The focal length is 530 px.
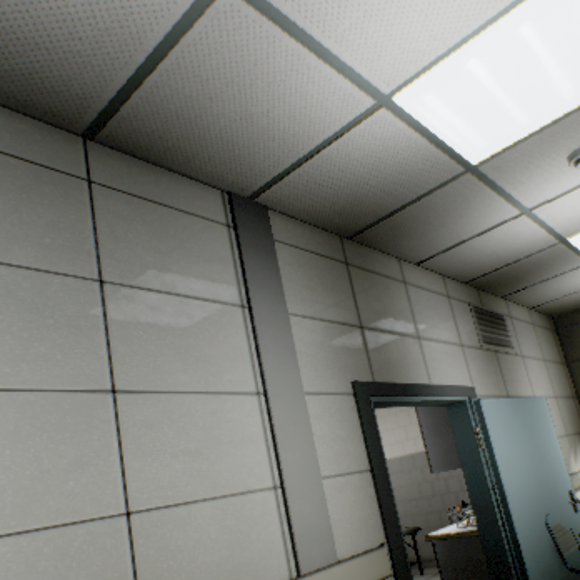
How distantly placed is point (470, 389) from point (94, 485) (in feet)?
11.8

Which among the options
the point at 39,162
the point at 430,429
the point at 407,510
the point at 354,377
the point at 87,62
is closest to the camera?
the point at 87,62

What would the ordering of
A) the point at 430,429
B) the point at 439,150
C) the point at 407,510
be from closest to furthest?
the point at 439,150, the point at 430,429, the point at 407,510

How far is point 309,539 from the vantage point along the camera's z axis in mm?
2528

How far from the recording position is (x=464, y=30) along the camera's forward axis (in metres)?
2.41

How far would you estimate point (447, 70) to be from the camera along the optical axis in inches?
103

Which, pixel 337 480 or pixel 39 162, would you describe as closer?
pixel 39 162

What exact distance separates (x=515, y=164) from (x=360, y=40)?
162 cm

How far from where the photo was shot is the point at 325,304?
3510 millimetres

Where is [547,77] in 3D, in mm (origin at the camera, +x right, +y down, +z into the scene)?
(1276, -1021, 2783)

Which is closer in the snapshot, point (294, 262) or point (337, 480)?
point (337, 480)

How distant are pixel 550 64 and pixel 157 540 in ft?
9.17

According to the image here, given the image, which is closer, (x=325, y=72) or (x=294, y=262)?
(x=325, y=72)

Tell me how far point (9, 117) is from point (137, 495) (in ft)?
5.33

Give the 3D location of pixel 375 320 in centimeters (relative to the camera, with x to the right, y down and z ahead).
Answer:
(64, 25, 391)

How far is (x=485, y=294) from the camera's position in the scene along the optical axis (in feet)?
19.3

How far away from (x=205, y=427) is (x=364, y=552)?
1193 millimetres

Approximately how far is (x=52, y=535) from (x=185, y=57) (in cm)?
186

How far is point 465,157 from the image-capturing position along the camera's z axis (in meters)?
3.31

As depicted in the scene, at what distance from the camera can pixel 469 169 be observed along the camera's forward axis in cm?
346

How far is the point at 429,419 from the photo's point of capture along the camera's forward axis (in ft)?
16.3

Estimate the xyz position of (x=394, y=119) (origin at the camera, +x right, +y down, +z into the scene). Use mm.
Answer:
(536, -840, 2854)

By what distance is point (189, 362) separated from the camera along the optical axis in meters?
2.49
